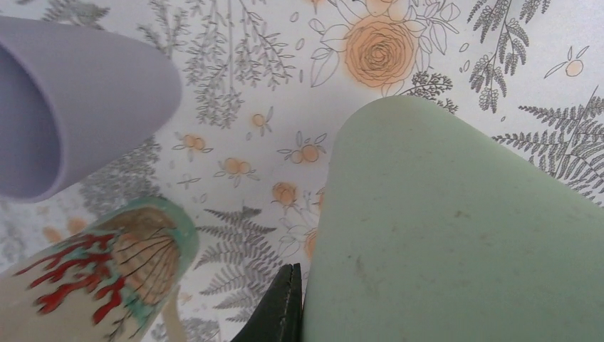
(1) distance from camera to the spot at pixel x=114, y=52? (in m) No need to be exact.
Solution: 0.16 meters
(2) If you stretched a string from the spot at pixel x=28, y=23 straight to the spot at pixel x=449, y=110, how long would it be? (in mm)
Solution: 213 millimeters
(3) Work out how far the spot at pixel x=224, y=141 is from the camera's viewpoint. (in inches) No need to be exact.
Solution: 9 inches
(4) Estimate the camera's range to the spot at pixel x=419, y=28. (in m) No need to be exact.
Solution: 0.17 meters
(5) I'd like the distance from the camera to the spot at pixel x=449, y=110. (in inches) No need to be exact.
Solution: 7 inches
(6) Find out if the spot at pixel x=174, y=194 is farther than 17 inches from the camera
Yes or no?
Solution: No
